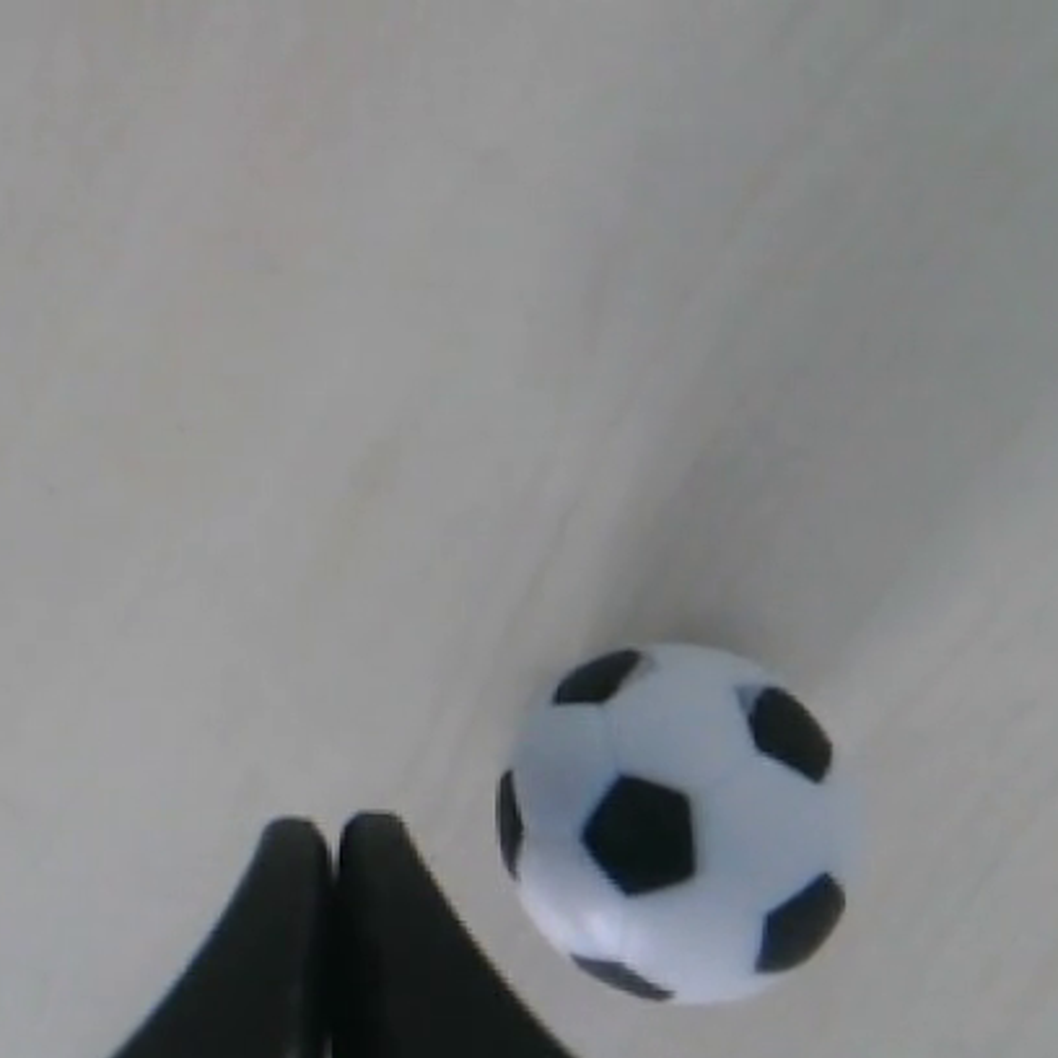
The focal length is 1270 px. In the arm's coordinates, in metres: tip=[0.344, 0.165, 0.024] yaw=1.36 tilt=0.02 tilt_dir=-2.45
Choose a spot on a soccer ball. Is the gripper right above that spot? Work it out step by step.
Soccer ball: at (672, 792)
Where the gripper would land: (340, 756)
Error right in the picture: about 0.030 m
Error up in the picture: about 0.014 m (measured in the arm's xy plane; from this camera angle, the point appears below the landing spot)
Picture right, in the arm's axes = (cos(yaw), sin(yaw)) = (cos(1.36), sin(1.36)) = (0.209, 0.978)
Picture up, in the arm's axes = (-sin(yaw), cos(yaw)) = (-0.978, 0.209)
Move = error right * picture right + error up * picture up = 0.030 * (0.209, 0.978) + 0.014 * (-0.978, 0.209) = (-0.007, 0.032) m
New position = tip + move = (0.344, 0.165) + (-0.007, 0.032) = (0.337, 0.197) m
Distance to move = sqrt((-0.007)^2 + 0.032^2) = 0.033 m
Lined up (within 0.02 m)? 0.033 >= 0.02, so no
